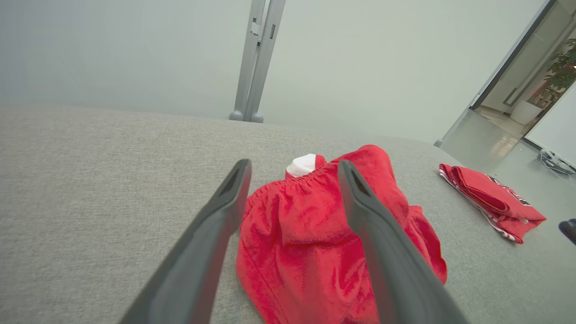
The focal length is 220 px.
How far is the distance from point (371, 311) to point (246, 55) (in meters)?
0.617

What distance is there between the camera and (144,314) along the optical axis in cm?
4.8

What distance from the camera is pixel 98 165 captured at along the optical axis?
0.726 feet

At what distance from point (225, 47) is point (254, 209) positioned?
0.529m

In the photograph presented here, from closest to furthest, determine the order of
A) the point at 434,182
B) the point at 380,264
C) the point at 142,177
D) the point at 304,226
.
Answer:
the point at 380,264
the point at 304,226
the point at 142,177
the point at 434,182

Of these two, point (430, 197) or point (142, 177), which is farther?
point (430, 197)

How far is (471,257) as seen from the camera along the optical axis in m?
0.278

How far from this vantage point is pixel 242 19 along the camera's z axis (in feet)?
1.790

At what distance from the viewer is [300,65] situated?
662mm

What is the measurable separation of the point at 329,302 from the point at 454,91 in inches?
43.50

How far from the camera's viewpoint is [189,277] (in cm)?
5.7

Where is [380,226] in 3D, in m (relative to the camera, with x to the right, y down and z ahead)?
(0.030, 0.024, 0.070)

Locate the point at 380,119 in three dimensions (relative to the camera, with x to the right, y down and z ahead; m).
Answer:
(0.380, -0.141, 0.893)

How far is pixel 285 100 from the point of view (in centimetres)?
72.3

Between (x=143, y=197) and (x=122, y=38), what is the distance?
0.492 m

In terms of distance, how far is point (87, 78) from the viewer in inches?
20.62

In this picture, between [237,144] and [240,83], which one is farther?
[240,83]

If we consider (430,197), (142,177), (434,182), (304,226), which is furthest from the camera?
(434,182)

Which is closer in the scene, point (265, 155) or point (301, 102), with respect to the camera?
point (265, 155)

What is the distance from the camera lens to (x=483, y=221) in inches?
14.03

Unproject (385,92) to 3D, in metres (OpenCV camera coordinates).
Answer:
(0.368, -0.231, 0.816)

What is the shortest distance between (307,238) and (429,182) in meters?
0.360

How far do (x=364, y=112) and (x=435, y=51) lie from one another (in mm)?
318
